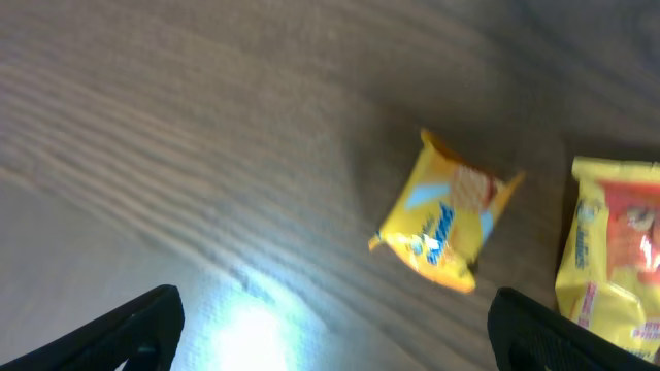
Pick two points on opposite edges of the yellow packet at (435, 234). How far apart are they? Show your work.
Real span ≈ 6.5 cm
Edge pixels: (419, 271), (467, 166)
Apparent span = √((467 − 419)² + (271 − 166)²) = 115 px
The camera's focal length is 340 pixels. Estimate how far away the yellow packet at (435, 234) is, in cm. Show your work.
Distance = focal length × real span ÷ apparent span = 340 × 6.5 ÷ 115 = 19.2 cm
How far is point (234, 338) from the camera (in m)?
0.214
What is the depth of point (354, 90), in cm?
21.5
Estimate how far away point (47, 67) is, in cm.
23.4
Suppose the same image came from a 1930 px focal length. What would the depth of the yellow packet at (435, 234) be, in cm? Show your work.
Distance = focal length × real span ÷ apparent span = 1930 × 6.5 ÷ 115 = 109.1 cm
